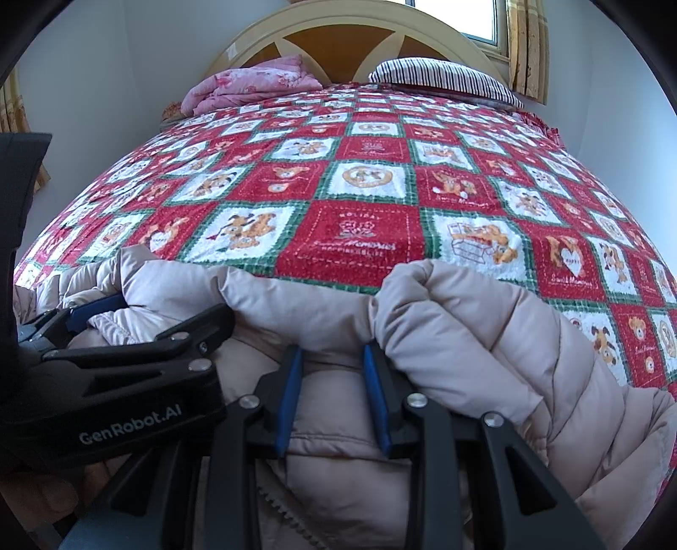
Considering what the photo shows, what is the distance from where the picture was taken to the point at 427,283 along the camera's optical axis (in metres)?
0.110

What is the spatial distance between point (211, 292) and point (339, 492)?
0.110 m

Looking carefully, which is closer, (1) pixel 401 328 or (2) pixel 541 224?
(1) pixel 401 328

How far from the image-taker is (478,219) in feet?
0.606

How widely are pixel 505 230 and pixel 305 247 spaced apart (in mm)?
159

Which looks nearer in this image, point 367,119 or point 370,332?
point 370,332

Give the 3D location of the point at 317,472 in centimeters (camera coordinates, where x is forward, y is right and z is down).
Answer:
(7.7, -0.5, 6.7)

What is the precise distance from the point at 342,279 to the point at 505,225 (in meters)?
0.151

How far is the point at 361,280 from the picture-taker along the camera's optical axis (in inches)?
5.97

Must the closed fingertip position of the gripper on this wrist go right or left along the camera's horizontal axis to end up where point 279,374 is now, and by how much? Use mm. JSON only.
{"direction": "left", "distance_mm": 20}

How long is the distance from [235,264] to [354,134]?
292 millimetres

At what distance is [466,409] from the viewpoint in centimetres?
7.1

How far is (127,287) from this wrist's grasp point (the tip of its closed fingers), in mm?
142

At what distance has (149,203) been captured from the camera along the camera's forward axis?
25.1 centimetres

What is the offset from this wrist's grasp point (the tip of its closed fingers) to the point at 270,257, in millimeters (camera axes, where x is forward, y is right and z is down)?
(34, -40, -56)

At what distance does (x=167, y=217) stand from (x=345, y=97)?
0.672 m

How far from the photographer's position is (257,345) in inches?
4.66

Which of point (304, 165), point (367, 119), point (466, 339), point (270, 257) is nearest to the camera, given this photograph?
point (466, 339)

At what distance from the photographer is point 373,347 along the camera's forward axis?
10.6 centimetres

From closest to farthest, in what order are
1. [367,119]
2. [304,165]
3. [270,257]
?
[270,257] → [304,165] → [367,119]

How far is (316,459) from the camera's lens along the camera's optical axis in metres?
0.079

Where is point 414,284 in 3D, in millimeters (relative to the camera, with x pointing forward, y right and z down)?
(105, 35, -2)

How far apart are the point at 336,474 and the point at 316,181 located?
0.236 meters

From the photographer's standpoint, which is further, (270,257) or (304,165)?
(304,165)

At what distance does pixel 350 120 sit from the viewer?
40.2 centimetres

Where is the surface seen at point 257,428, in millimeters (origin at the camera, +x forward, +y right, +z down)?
(66, -22, 41)

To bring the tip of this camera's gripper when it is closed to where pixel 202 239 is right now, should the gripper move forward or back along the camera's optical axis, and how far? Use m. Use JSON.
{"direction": "forward", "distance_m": 0.062}
